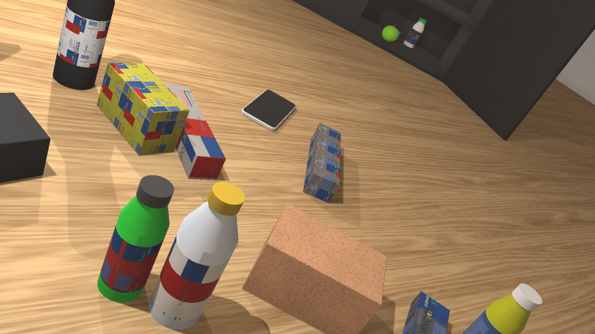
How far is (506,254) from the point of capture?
90.8cm

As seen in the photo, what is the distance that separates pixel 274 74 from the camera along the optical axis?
112.5 centimetres

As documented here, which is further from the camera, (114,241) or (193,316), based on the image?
(193,316)

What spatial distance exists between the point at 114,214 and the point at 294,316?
24.0 cm

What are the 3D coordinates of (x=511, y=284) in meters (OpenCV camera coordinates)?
(0.369, 0.203, 0.826)

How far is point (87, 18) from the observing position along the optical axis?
2.189ft

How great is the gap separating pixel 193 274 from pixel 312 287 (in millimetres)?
151

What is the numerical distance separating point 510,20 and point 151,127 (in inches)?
53.54

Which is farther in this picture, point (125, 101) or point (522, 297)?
point (125, 101)

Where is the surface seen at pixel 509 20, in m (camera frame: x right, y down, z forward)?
(0.697, -0.483, 1.579)

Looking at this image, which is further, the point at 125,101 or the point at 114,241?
the point at 125,101

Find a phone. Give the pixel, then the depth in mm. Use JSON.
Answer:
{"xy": [269, 110], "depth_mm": 941}

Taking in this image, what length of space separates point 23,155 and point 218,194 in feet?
0.85

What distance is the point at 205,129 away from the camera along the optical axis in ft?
2.35

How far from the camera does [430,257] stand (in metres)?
0.78

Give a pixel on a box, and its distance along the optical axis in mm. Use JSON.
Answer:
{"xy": [323, 164], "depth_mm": 791}

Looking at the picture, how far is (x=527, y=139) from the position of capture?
166.6cm

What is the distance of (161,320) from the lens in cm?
46.7

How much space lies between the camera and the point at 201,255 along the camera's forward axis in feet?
1.38
